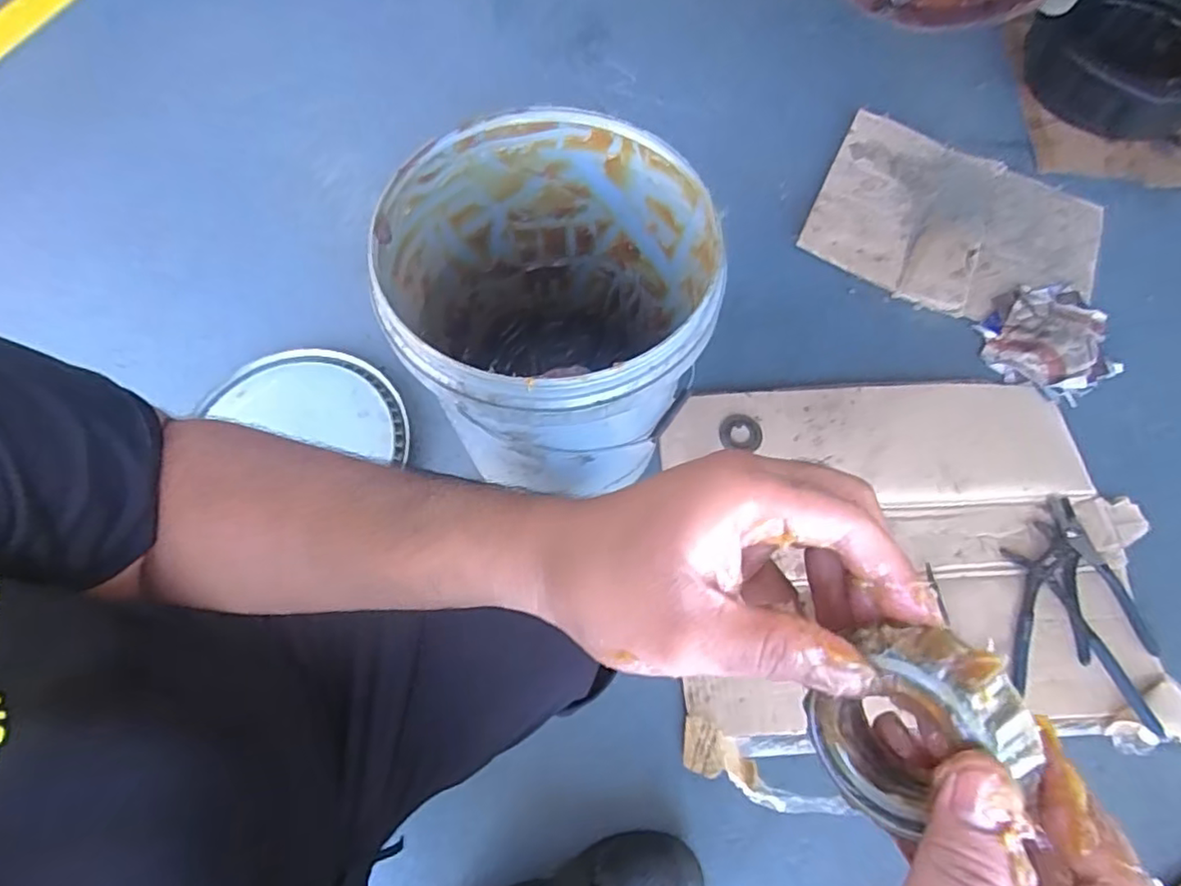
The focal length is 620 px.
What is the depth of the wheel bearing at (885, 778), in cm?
20.9
